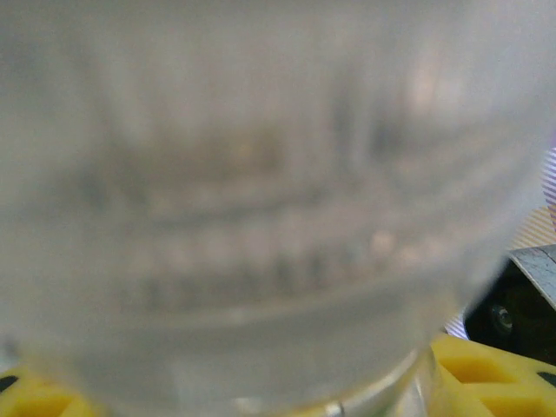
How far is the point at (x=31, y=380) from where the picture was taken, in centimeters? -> About 6 cm.
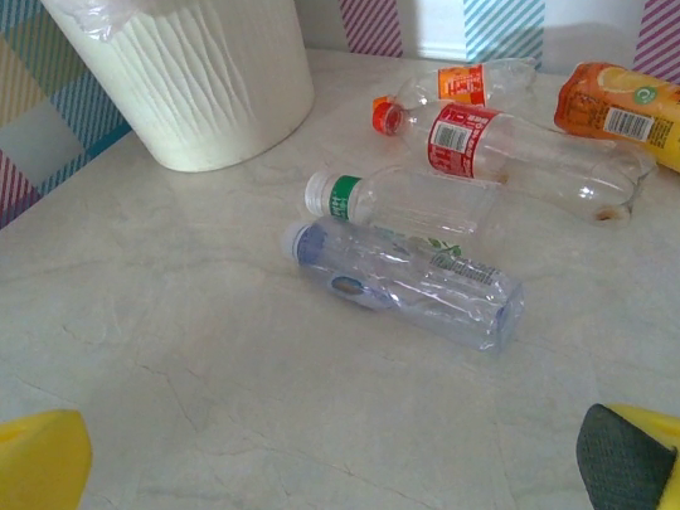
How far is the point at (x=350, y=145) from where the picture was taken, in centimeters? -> About 52 cm.
